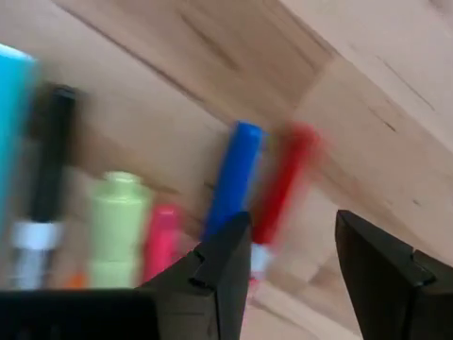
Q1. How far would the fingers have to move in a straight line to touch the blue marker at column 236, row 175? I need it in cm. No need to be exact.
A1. 3 cm

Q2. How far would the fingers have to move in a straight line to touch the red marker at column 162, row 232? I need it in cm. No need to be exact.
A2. 5 cm

